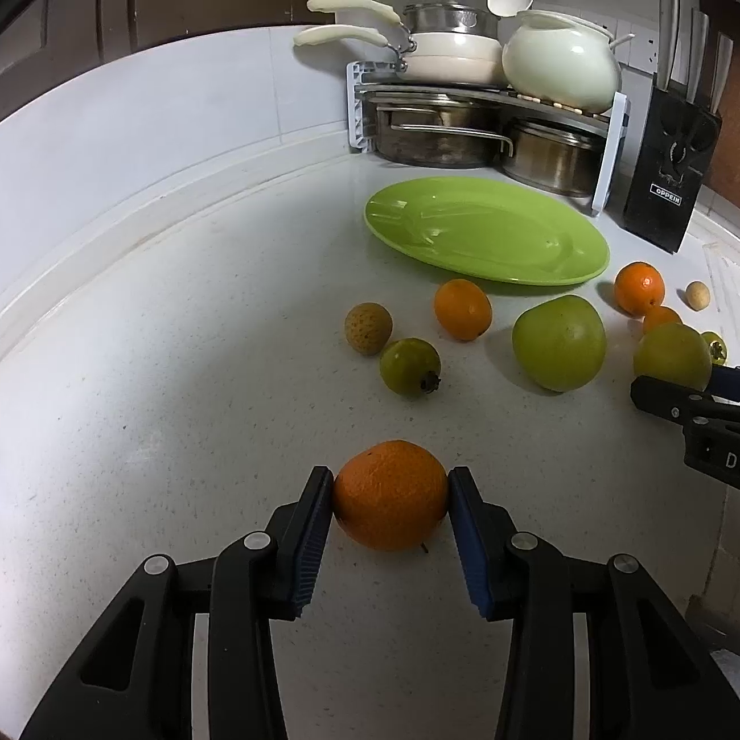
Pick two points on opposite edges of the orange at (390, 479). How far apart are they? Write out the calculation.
Actual size: about 3.6 cm
Opposite edges: (390, 440), (390, 551)
Apparent size = 551 - 440 = 111 px
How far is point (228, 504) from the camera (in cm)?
13.6
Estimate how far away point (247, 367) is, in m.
0.186
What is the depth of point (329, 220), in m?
0.306
